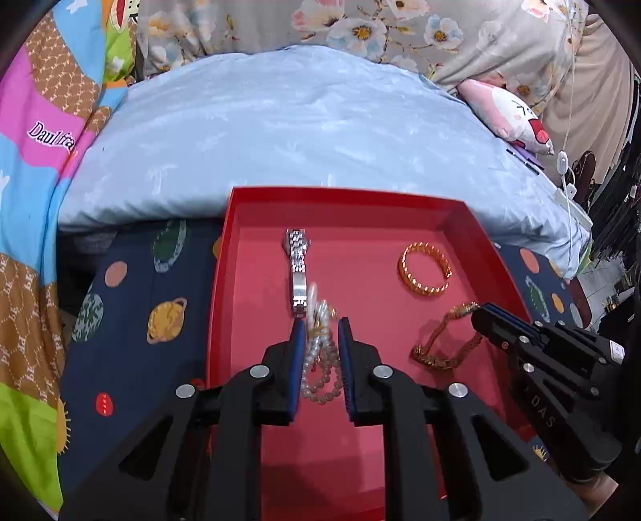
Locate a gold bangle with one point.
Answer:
(425, 269)

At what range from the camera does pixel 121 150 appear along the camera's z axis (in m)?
0.22

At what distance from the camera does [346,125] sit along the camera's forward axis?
32.8cm

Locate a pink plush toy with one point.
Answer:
[509,112]

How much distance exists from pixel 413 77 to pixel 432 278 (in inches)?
36.33

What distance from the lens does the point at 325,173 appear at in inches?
9.44

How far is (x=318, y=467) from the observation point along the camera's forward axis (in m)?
0.12

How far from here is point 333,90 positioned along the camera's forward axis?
0.45 m

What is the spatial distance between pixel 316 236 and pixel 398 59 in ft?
3.11

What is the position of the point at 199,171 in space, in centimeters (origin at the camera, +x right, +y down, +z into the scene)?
(-12.2, -9.0, 21.5)

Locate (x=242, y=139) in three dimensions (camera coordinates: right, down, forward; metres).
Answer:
(-0.094, -0.145, 0.261)

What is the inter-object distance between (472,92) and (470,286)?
3.020 ft

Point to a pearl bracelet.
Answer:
(320,360)

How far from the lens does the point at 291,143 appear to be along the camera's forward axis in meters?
0.27

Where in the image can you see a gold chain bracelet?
[440, 353]

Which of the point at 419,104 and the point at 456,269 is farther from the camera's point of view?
the point at 419,104

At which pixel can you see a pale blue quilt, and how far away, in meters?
(304,132), 0.291 meters

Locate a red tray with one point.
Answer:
[468, 216]

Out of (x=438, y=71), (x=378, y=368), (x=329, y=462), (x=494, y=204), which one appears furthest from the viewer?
(x=438, y=71)

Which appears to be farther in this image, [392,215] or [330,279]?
[392,215]

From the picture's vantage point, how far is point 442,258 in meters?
0.23

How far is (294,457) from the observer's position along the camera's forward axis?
11.9 centimetres

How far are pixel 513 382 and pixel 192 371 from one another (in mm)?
196
